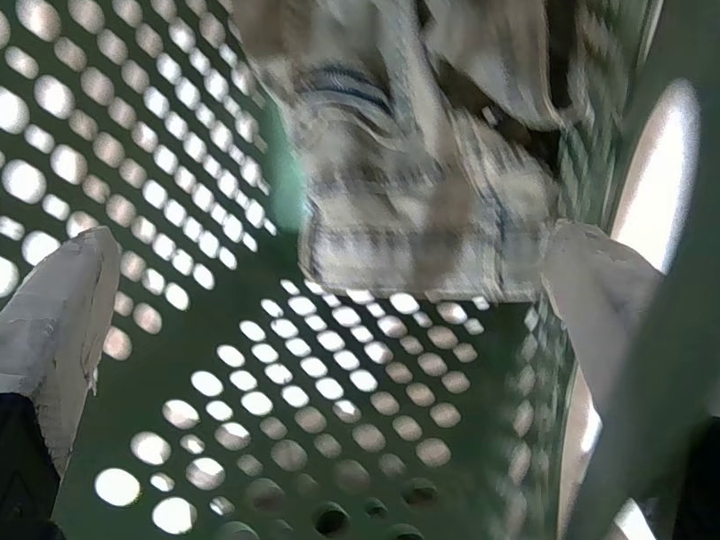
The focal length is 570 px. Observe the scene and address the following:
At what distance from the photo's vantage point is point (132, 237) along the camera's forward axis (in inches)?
12.49

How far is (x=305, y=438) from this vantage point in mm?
316

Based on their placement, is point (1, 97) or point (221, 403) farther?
point (221, 403)

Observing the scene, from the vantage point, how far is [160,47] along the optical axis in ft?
1.032

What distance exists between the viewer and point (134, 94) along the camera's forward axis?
304 millimetres

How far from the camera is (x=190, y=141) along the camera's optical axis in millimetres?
352

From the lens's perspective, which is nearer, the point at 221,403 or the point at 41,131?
the point at 41,131

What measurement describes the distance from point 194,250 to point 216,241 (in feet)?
0.068

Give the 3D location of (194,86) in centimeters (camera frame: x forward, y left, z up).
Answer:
(34.5, 10.6, 11.6)

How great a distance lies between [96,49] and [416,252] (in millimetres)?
224

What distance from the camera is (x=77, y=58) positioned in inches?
10.37

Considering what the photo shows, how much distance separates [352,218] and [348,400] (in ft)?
0.385

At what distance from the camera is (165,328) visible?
1.148 feet

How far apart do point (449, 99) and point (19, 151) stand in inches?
9.24

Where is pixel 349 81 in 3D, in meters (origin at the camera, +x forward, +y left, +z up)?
(0.357, 0.009, 0.119)

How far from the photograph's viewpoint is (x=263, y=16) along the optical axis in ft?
1.175

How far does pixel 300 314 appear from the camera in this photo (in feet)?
1.340

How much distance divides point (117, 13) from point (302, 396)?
242 millimetres

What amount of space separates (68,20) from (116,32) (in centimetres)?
3.1

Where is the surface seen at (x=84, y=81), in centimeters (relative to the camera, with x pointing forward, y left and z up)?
(27.1, 14.1, 9.7)

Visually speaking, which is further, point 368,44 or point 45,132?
point 368,44
